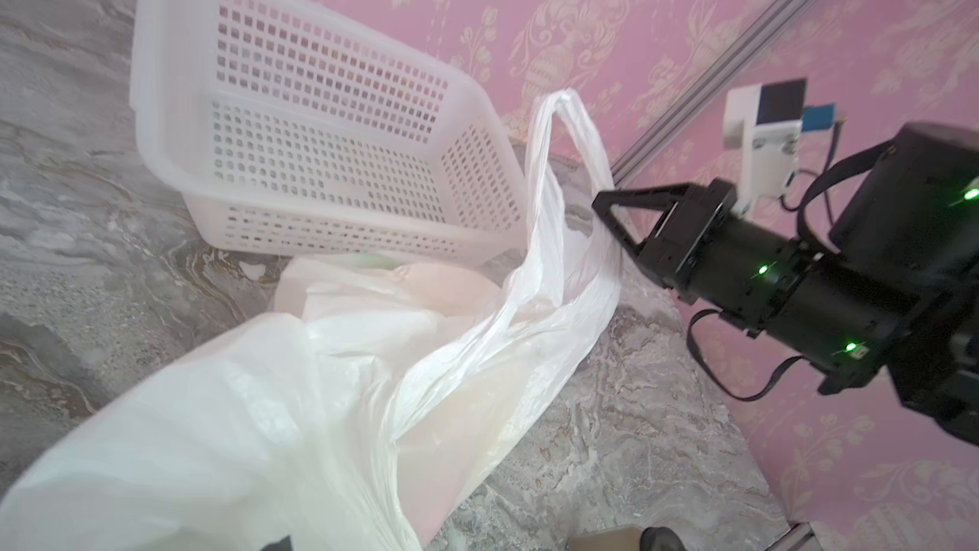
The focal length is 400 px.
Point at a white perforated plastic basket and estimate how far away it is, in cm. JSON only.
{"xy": [323, 143], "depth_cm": 48.1}
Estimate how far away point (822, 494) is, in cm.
65.0
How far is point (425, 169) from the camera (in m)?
0.559
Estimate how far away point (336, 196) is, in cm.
45.1
